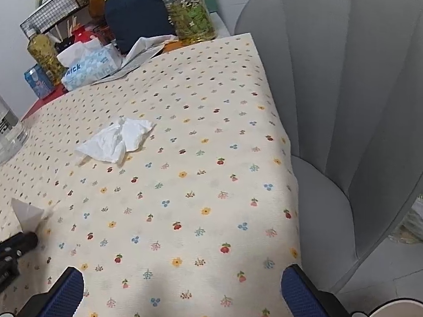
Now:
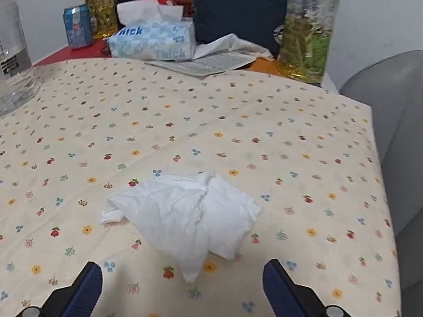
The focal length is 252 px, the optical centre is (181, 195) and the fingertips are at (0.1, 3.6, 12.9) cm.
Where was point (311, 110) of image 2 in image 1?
[198, 59]
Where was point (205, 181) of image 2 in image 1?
[119, 123]
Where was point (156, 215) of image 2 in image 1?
[96, 146]
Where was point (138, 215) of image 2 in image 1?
[88, 149]
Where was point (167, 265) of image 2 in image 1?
[109, 166]
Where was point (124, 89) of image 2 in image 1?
[80, 106]
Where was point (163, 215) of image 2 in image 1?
[100, 145]
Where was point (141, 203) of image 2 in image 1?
[88, 144]
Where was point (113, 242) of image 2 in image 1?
[84, 171]
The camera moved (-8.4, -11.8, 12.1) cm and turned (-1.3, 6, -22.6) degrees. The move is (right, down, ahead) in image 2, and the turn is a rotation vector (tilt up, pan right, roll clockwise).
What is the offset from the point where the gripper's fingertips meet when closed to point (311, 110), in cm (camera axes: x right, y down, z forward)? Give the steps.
In image 1: (198, 59)
Lens distortion: too large to triangulate
Depth ≈ 27.5 cm
Right of the camera ≈ 16.5 cm
Down from the camera ≈ -10.8 cm
Offset = (right, down, depth) - fingertips = (16.5, -10.8, 27.5) - (0.1, 3.6, 12.9) = (16.4, -14.4, 14.6) cm
If I closed now, would that point be between the fingertips? no
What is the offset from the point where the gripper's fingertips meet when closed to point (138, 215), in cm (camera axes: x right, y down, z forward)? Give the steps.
In image 1: (88, 149)
Lens distortion: small
With the camera's turn undone = (88, 149) rotated by (1.3, -6, 22.6) degrees = (84, 102)
Shift in y = 102 - 215 = -113 px
Pixels from centre = 102 - 195 = -93 px
Depth = (focal length × move down - pixels from centre × move ahead) / shift = (252 × (-11.8) - (-93) × 12.1) / (-113) = (-2973.6 - (-1125.3)) / (-113) = -1848.3 / (-113) = 16.4 cm
Right of the camera = (x - centre x) × depth / focal length = (138 - 181) × 16.4 / 252 = -2.8 cm
Down from the camera = (y - centre y) × depth / focal length = (215 - 195) × 16.4 / 252 = 1.3 cm
Offset = (right, down, depth) - fingertips = (-2.8, 1.3, 16.4) - (0.1, 3.6, 12.9) = (-2.9, -2.3, 3.5) cm
If I closed now, would that point be between the fingertips? no
